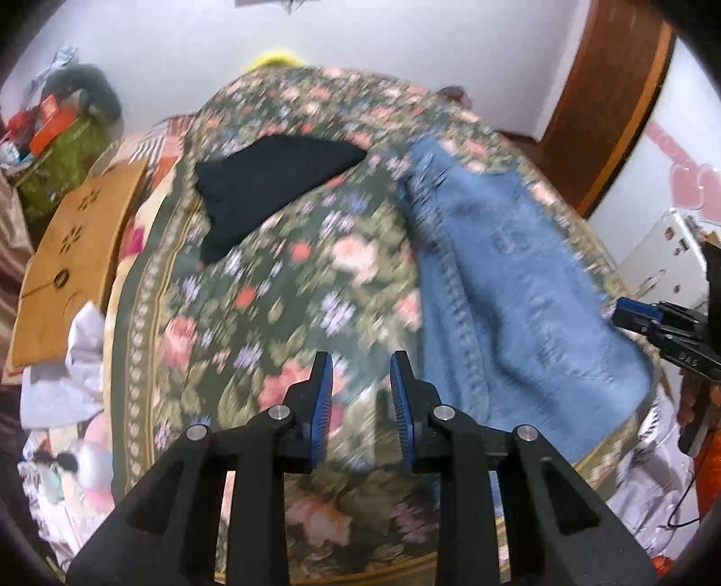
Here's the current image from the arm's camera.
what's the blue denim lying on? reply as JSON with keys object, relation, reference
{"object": "blue denim garment", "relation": "on", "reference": "floral bedspread"}
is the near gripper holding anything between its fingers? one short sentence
No, there's nothing held between its fingers.
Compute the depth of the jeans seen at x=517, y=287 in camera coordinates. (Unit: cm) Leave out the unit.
16.5
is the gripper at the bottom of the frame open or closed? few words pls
open, jaws apart
